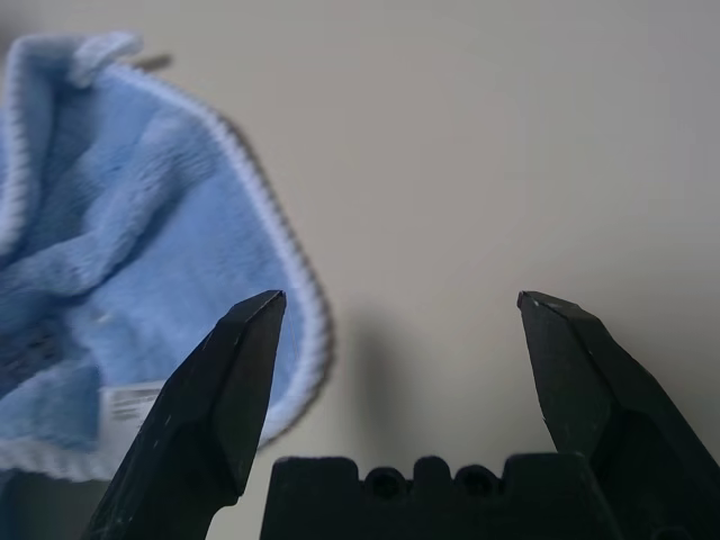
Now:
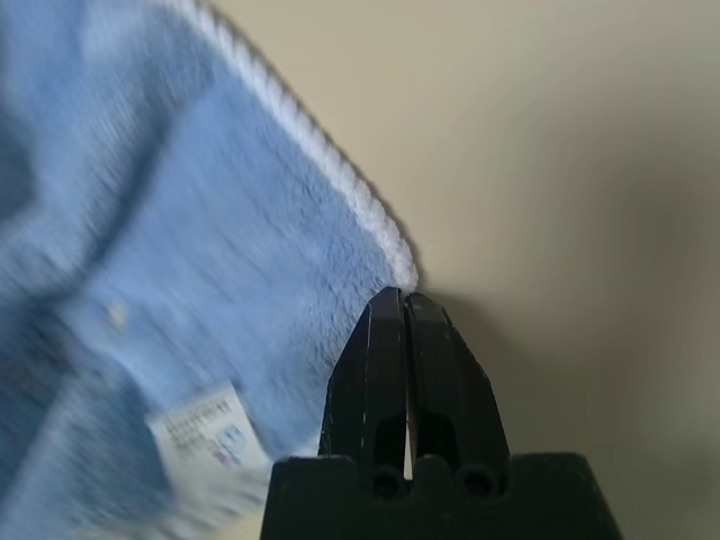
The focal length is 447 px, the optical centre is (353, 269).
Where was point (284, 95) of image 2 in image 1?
[262, 186]
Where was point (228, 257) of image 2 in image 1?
[201, 289]
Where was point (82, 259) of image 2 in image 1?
[98, 277]
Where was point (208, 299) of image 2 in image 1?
[180, 319]
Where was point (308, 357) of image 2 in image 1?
hidden
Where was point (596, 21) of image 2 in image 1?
[470, 157]
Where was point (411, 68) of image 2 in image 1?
[349, 176]
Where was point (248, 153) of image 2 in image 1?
[230, 220]
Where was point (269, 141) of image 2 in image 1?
[246, 214]
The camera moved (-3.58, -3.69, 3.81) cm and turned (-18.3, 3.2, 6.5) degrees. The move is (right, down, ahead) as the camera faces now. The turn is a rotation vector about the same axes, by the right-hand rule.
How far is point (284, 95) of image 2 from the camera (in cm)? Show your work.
Same point in image 1: (262, 186)
Lens distortion: small
Without the rotation = (262, 186) rotated by (18.3, -3.2, -6.5) degrees = (204, 35)
Disparity in x = 204 - 284 = -80 px
Pixels from centre = 204 - 353 = -149 px
Depth = (focal length * move right - pixels from centre * move ahead) / disparity = (447 * (-3.58) - (-149) * 3.81) / (-80) = (-1600.26 - (-567.69)) / (-80) = -1032.57 / (-80) = 12.9 cm
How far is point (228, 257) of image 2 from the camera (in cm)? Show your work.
Same point in image 1: (201, 289)
Lens distortion: small
Without the rotation = (201, 289) rotated by (18.3, -3.2, -6.5) degrees = (162, 162)
Disparity in y = 162 - 257 = -95 px
Pixels from centre = 162 - 269 = -107 px
Depth = (focal length * move down - pixels from centre * move ahead) / disparity = (447 * (-3.69) - (-107) * 3.81) / (-95) = (-1649.43 - (-407.67)) / (-95) = -1241.76 / (-95) = 13.1 cm
